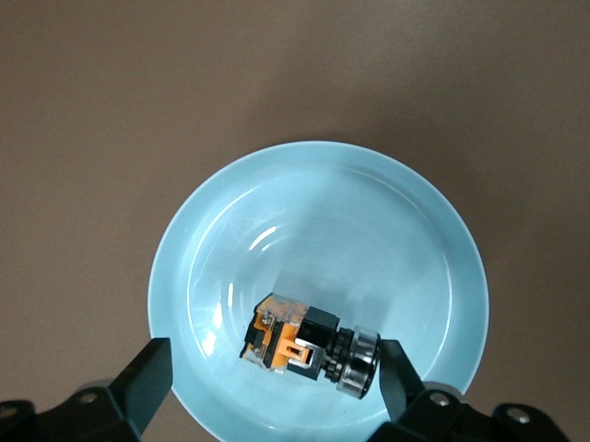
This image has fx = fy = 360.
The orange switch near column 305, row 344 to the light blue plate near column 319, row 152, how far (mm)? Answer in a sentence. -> Measured point to point, the orange switch near column 305, row 344 and the light blue plate near column 319, row 152 are 100 mm apart.
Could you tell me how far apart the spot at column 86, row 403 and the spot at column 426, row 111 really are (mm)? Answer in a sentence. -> The 3D distance between the spot at column 86, row 403 and the spot at column 426, row 111 comes to 202 mm.
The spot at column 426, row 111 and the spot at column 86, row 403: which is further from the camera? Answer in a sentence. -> Out of the spot at column 426, row 111 and the spot at column 86, row 403, the one further from the camera is the spot at column 426, row 111.
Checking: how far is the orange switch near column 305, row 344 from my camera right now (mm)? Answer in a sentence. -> The orange switch near column 305, row 344 sits 178 mm from the camera.
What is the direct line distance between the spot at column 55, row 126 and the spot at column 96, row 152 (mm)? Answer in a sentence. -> Between the spot at column 55, row 126 and the spot at column 96, row 152, the distance is 29 mm.
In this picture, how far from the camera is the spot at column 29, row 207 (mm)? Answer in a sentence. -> The spot at column 29, row 207 lies at roughly 217 mm from the camera.
